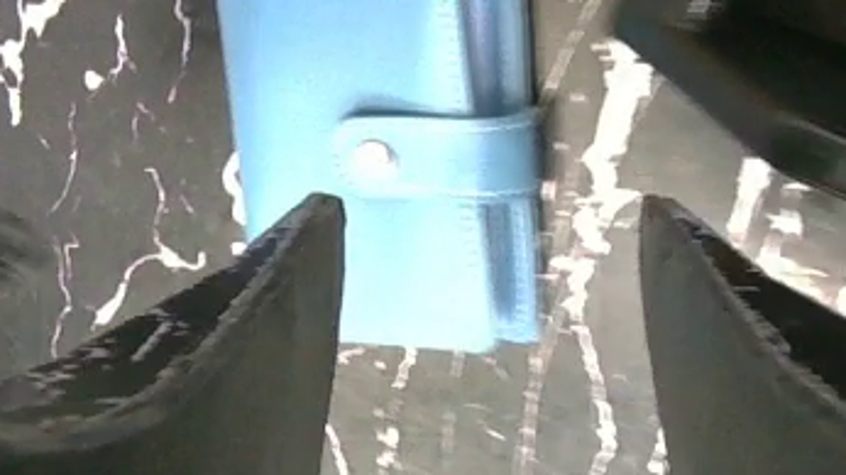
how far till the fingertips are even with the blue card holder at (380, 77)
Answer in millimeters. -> 75 millimeters
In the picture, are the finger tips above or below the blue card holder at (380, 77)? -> below
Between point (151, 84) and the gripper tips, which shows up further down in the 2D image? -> the gripper tips
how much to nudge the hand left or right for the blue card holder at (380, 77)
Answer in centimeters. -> left by 2.9 centimeters
